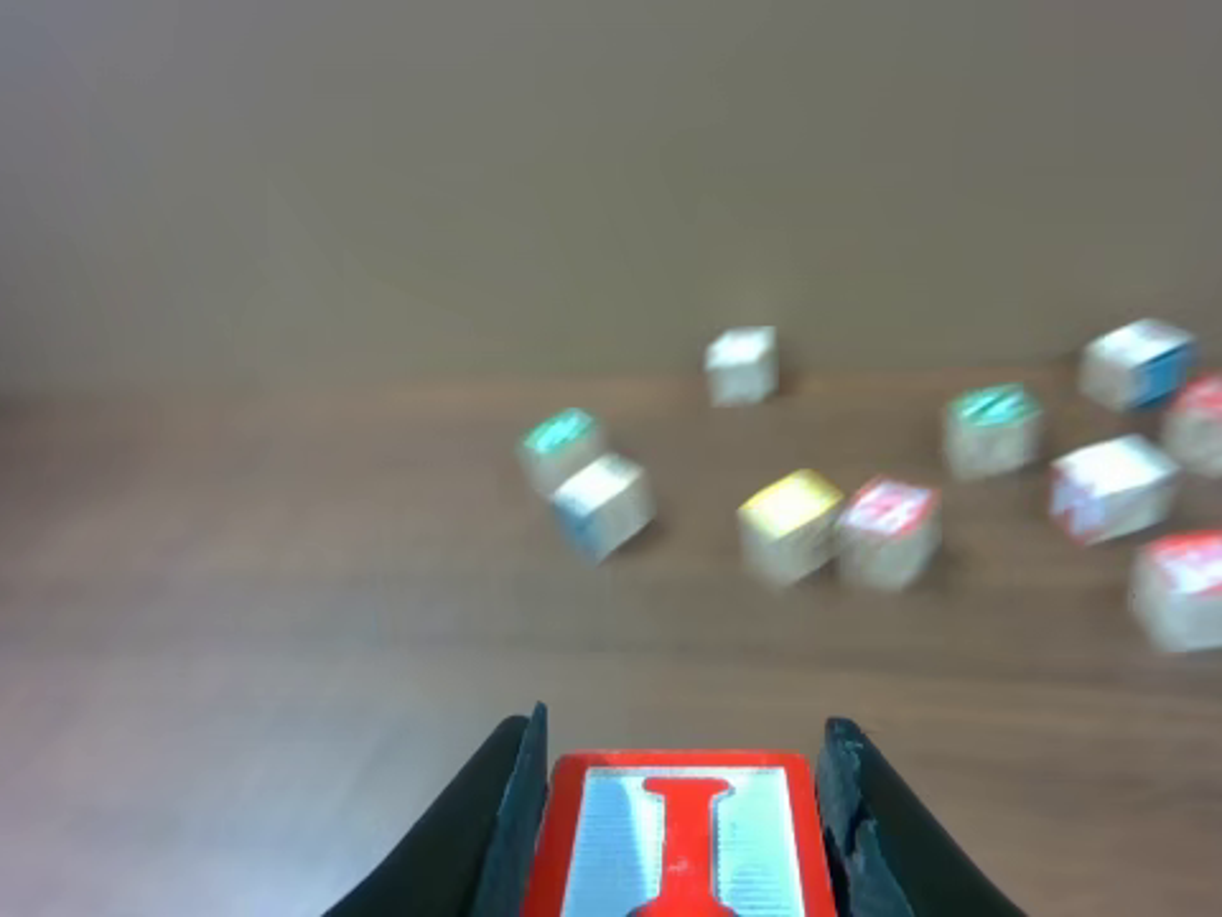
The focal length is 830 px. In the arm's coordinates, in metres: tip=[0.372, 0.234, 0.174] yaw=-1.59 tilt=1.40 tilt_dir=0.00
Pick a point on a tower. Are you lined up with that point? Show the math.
Tower: at (678, 839)
Spot straight below the gripper: (688, 760)
Error right in the image ≈ 0.000 m
Error up in the image ≈ -0.013 m
Image right, in the arm's axes = (cos(yaw), sin(yaw)) = (cos(-1.59), sin(-1.59)) = (-0.019, -1.000)
Image up, in the arm's axes = (-sin(yaw), cos(yaw)) = (1.000, -0.019)
Move = error right × image right + error up × image up = 0.000 × (-0.019, -1.000) + (-0.013) × (1.000, -0.019) = (-0.013, 0.000) m
Target = tip + move = (0.372, 0.234) + (-0.013, 0.000) = (0.359, 0.234) m
Length of the move = √((-0.013)² + 0.000²) = 0.013 m
Lined up (within 0.02 m)? 0.013 < 0.02, so yes
